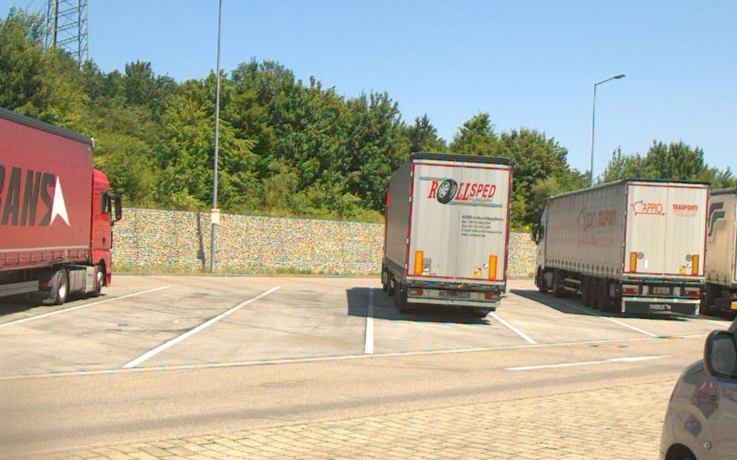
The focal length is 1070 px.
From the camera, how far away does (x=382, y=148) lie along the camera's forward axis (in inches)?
2419

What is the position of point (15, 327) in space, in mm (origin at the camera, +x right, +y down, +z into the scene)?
(-6675, 1767, 20368)

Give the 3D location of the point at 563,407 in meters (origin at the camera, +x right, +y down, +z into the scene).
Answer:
(1.94, 1.69, 10.56)

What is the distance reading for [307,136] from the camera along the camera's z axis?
5774 centimetres

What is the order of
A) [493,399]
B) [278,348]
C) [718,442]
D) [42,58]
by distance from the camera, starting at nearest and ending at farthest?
[718,442] → [493,399] → [278,348] → [42,58]

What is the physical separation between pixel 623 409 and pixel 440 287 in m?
18.5

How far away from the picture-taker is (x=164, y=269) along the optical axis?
154ft

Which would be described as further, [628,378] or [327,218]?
[327,218]

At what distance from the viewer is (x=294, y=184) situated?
56.6 metres

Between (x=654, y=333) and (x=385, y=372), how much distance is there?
13.3m

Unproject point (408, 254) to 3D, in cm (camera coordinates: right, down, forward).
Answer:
(99, 59, 2622)

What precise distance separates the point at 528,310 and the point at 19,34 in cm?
2531

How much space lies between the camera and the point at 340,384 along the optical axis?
1369 centimetres

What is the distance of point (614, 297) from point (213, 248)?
2018cm

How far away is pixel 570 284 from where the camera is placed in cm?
4246

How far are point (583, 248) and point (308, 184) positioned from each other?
2289cm

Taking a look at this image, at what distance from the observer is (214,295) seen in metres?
33.0

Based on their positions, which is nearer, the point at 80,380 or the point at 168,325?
the point at 80,380

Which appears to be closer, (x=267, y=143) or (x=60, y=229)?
(x=60, y=229)

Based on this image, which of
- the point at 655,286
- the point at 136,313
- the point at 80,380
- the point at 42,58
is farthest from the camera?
the point at 42,58

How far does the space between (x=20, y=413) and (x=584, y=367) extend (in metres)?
8.87

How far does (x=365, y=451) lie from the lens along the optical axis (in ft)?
26.2

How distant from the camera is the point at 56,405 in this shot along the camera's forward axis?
11.1 metres
